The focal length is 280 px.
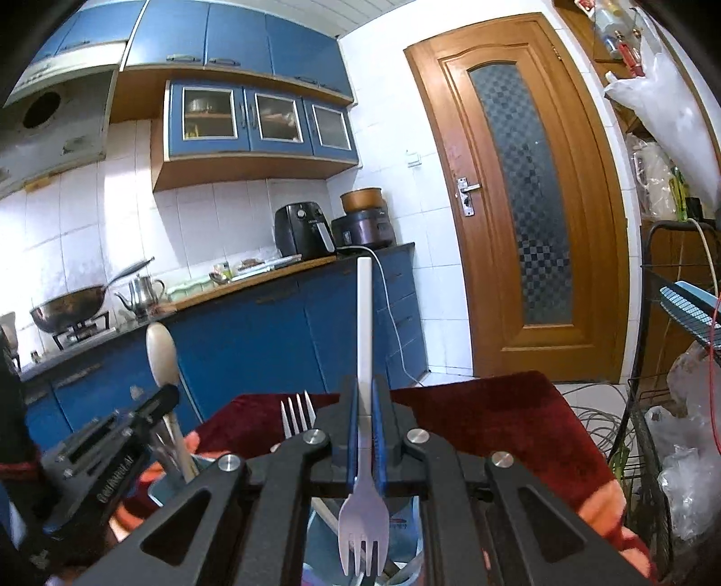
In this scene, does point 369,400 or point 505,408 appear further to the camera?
point 505,408

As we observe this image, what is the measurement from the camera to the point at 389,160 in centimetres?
136.1

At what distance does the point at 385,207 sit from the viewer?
143.0cm

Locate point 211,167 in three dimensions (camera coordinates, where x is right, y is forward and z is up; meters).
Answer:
(-0.630, 0.920, 0.610)

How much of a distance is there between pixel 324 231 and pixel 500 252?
787 millimetres

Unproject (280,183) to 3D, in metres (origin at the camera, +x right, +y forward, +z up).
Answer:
(-0.459, 1.395, 0.735)

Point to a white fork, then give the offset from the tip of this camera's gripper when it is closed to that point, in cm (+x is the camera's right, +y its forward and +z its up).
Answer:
(364, 519), offset (0.0, -3.2, -5.4)

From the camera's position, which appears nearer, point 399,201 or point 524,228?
point 524,228

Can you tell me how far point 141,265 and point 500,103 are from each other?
1.544m

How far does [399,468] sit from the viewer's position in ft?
0.232

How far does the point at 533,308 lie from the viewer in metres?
1.107

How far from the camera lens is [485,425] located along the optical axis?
0.950 ft

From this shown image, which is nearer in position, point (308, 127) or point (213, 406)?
point (213, 406)

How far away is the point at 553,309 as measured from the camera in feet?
3.456

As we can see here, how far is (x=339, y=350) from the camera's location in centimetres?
106.5

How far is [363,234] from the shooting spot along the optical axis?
52.51 inches

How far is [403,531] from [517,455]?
0.522ft

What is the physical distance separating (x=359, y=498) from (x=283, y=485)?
58 mm
